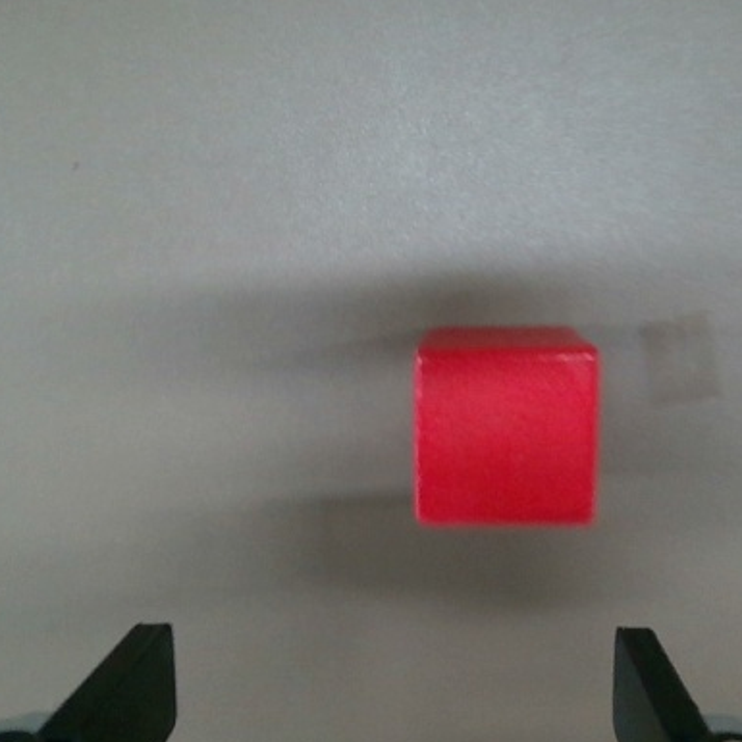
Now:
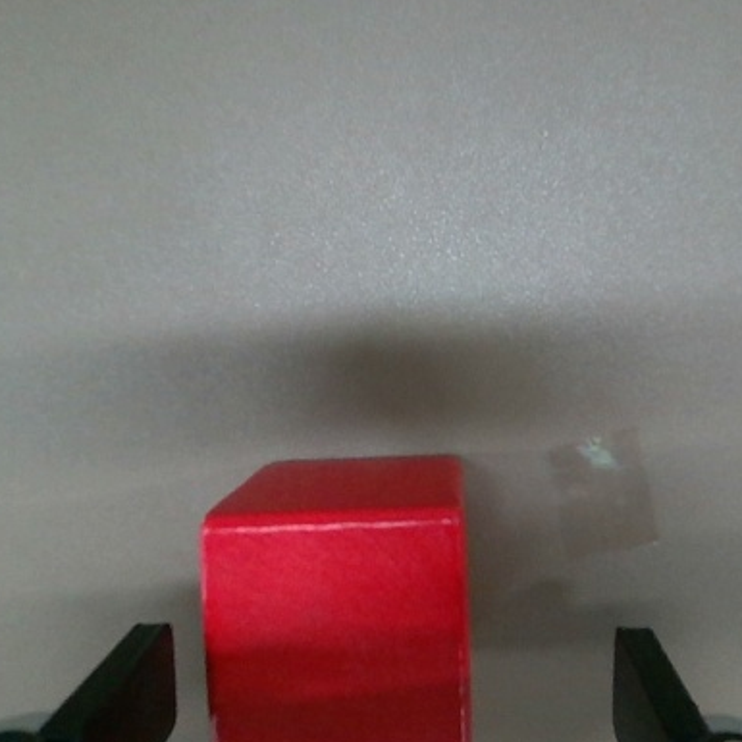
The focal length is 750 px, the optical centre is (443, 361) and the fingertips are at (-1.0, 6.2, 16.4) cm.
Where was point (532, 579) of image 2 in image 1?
[626, 420]
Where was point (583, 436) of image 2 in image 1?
[666, 317]
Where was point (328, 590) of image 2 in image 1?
[503, 401]
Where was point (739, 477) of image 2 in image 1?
out of view
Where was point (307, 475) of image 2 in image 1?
[473, 332]
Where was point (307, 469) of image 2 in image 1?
[471, 330]
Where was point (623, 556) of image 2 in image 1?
[692, 407]
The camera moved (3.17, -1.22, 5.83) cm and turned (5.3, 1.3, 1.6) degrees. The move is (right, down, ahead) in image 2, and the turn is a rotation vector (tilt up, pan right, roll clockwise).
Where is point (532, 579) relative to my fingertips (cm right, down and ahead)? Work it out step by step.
Match in image 1: (626, 420)
Lens distortion: small
Without the rotation = (626, 420) rotated by (-5.3, -1.3, -1.6) degrees = (613, 485)
Shift in y = 485 - 579 = -94 px
Pixels from centre = 485 - 361 = 124 px
Depth = (focal length · move down - pixels from centre · move ahead) / shift = (750 · (-1.22) - 124 · 5.83) / (-94) = (-915 - 722.92) / (-94) = -1637.92 / (-94) = 17.4 cm
Right of the camera = (x - centre x) · depth / focal length = (532 - 443) · 17.4 / 750 = 2.1 cm
Down from the camera = (y - centre y) · depth / focal length = (579 - 361) · 17.4 / 750 = 5.1 cm
From the fingertips = (right, down, depth) - fingertips = (2.1, 5.1, 17.4) - (-1.0, 6.2, 16.4) = (3.1, -1.1, 1.0) cm
Would closing now pinch that exact spot? maybe
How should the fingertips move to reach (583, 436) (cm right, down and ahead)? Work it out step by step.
Match in image 1: (666, 317)
Lens distortion: small
Without the rotation = (666, 317) rotated by (-5.3, -1.3, -1.6) degrees = (647, 381)
Shift in x = 647 - 583 = 64 px
Pixels from centre = 647 - 443 = 204 px
Depth = (focal length · move right - pixels from centre · move ahead) / shift = (750 · 3.17 - 204 · 5.83) / 64 = (2377.5 - 1189.32) / 64 = 1188.18 / 64 = 18.6 cm
Right of the camera = (x - centre x) · depth / focal length = (583 - 443) · 18.6 / 750 = 3.5 cm
Down from the camera = (y - centre y) · depth / focal length = (436 - 361) · 18.6 / 750 = 1.9 cm
From the fingertips = (right, down, depth) - fingertips = (3.5, 1.9, 18.6) - (-1.0, 6.2, 16.4) = (4.5, -4.3, 2.2) cm
Would closing now pinch that exact spot? no
